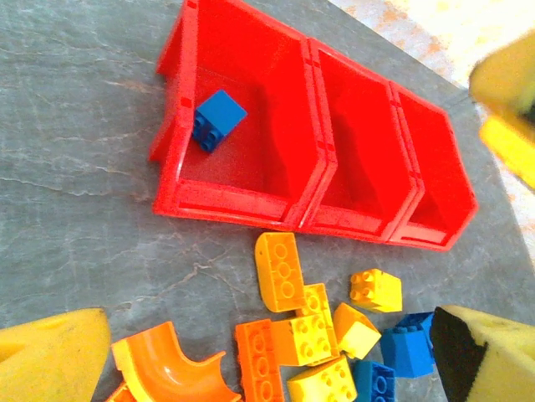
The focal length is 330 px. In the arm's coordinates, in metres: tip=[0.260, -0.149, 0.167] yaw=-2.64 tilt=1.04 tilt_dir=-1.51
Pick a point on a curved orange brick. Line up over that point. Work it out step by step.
Curved orange brick: pixel (159, 373)
Spot straight below the gripper: (138, 342)
Offset right in the picture: about 0.016 m
Offset up in the picture: about -0.015 m
Picture right, in the arm's axes = (cos(yaw), sin(yaw)) = (cos(-2.64), sin(-2.64)) = (-0.877, -0.481)
Picture up, in the arm's axes = (-sin(yaw), cos(yaw)) = (0.481, -0.877)
Move = offset right * picture right + offset up * picture up = 0.016 * (-0.877, -0.481) + (-0.015) * (0.481, -0.877) = (-0.021, 0.005) m
New position = tip + move = (0.260, -0.149) + (-0.021, 0.005) = (0.239, -0.144) m
Length of the move = sqrt((-0.021)^2 + 0.005^2) = 0.022 m
Lined up before moving (within 0.02 m)? 0.022 >= 0.02, so no
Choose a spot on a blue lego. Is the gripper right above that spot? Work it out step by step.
Blue lego: pixel (218, 116)
Spot straight below the gripper: (138, 342)
Offset right in the picture: about 0.035 m
Offset up in the picture: about 0.174 m
Picture right, in the arm's axes = (cos(yaw), sin(yaw)) = (cos(-2.64), sin(-2.64)) = (-0.877, -0.481)
Picture up, in the arm's axes = (-sin(yaw), cos(yaw)) = (0.481, -0.877)
Move = offset right * picture right + offset up * picture up = 0.035 * (-0.877, -0.481) + 0.174 * (0.481, -0.877) = (0.053, -0.169) m
New position = tip + move = (0.260, -0.149) + (0.053, -0.169) = (0.313, -0.318) m
Length of the move = sqrt(0.053^2 + (-0.169)^2) = 0.177 m
Lined up (within 0.02 m)? 0.177 >= 0.02, so no
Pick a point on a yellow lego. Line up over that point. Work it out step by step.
Yellow lego: pixel (357, 335)
Spot straight below the gripper: (138, 342)
Offset right in the picture: about 0.184 m
Offset up in the picture: about 0.010 m
Picture right, in the arm's axes = (cos(yaw), sin(yaw)) = (cos(-2.64), sin(-2.64)) = (-0.877, -0.481)
Picture up, in the arm's axes = (-sin(yaw), cos(yaw)) = (0.481, -0.877)
Move = offset right * picture right + offset up * picture up = 0.184 * (-0.877, -0.481) + 0.010 * (0.481, -0.877) = (-0.157, -0.097) m
New position = tip + move = (0.260, -0.149) + (-0.157, -0.097) = (0.103, -0.246) m
Length of the move = sqrt((-0.157)^2 + (-0.097)^2) = 0.185 m
Lined up before moving (within 0.02 m)? 0.185 >= 0.02, so no
